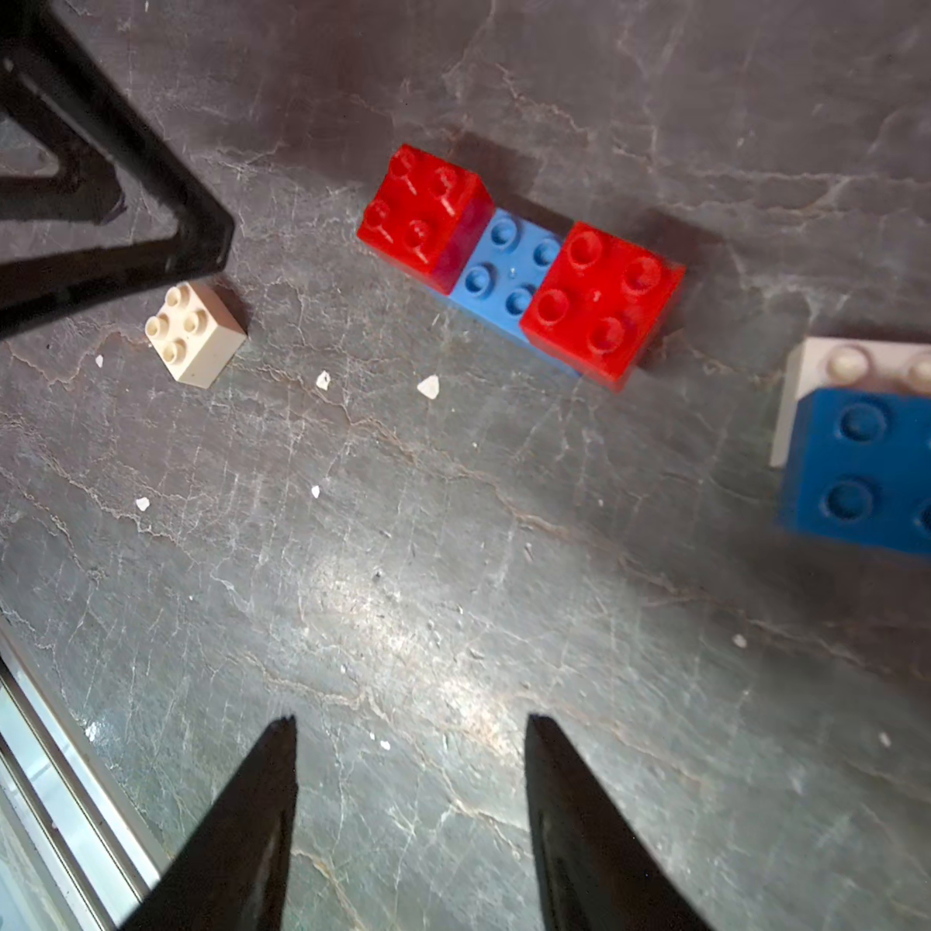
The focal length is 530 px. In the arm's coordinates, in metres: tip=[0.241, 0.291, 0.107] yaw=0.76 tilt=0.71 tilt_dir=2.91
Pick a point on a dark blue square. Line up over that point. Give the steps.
Dark blue square: pixel (891, 475)
Where the gripper would land: (524, 644)
Error right in the picture ≈ 0.089 m
Error up in the picture ≈ 0.049 m
Picture right, in the arm's axes = (cos(yaw), sin(yaw)) = (cos(0.76), sin(0.76)) = (0.725, 0.689)
Picture up, in the arm's axes = (-sin(yaw), cos(yaw)) = (-0.689, 0.725)
Move = error right × picture right + error up × picture up = 0.089 × (0.725, 0.689) + 0.049 × (-0.689, 0.725) = (0.031, 0.097) m
Target = tip + move = (0.241, 0.291) + (0.031, 0.097) = (0.272, 0.388) m
Length of the move = √(0.031² + 0.097²) = 0.102 m
Lined up already (within 0.02 m)? 0.102 ≥ 0.02, so no
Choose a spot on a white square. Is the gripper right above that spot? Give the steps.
White square: pixel (875, 370)
Where the gripper would land: (524, 644)
Error right in the picture ≈ 0.094 m
Error up in the picture ≈ 0.075 m
Picture right, in the arm's axes = (cos(yaw), sin(yaw)) = (cos(0.76), sin(0.76)) = (0.725, 0.689)
Picture up, in the arm's axes = (-sin(yaw), cos(yaw)) = (-0.689, 0.725)
Move = error right × picture right + error up × picture up = 0.094 × (0.725, 0.689) + 0.075 × (-0.689, 0.725) = (0.016, 0.119) m
Target = tip + move = (0.241, 0.291) + (0.016, 0.119) = (0.257, 0.410) m
Length of the move = √(0.016² + 0.119²) = 0.120 m
Lined up (within 0.02 m)? 0.120 ≥ 0.02, so no
